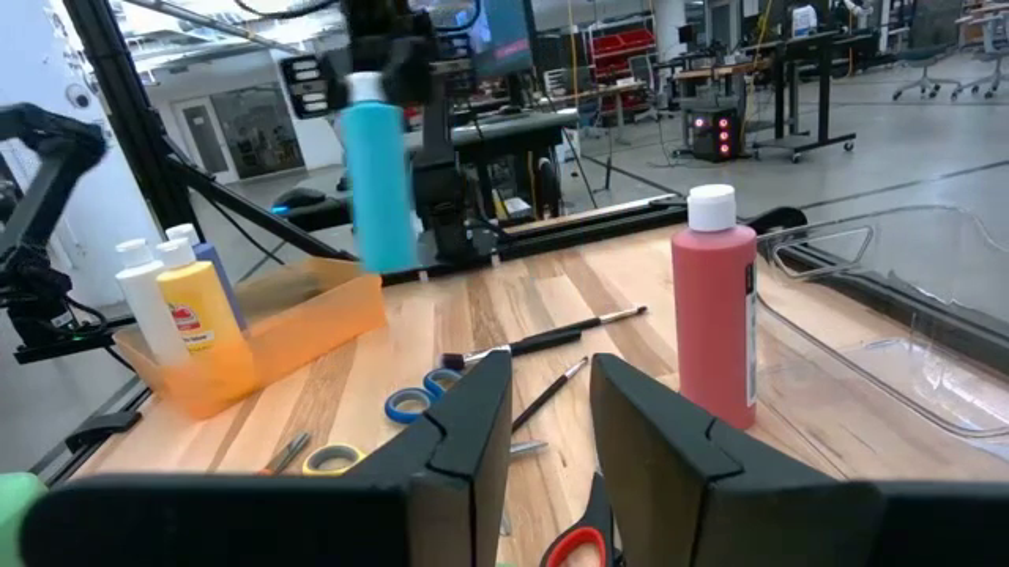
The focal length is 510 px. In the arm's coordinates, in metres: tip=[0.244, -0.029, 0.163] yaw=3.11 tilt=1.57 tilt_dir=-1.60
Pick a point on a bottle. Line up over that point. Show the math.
Bottle: at (380, 164)
Where the gripper would land: below the picture
Error right in the picture ≈ -0.107 m
Error up in the picture ≈ 0.310 m
Picture right, in the arm's axes = (cos(yaw), sin(yaw)) = (cos(3.11), sin(3.11)) = (-1.000, 0.032)
Picture up, in the arm's axes = (-sin(yaw), cos(yaw)) = (-0.032, -1.000)
Move = error right × picture right + error up × picture up = -0.107 × (-1.000, 0.032) + 0.310 × (-0.032, -1.000) = (0.097, -0.313) m
New position = tip + move = (0.244, -0.029) + (0.097, -0.313) = (0.341, -0.342) m
Distance to move = √(0.097² + (-0.313)²) = 0.328 m
Lined up to begin with (within 0.02 m)? 0.328 ≥ 0.02, so no
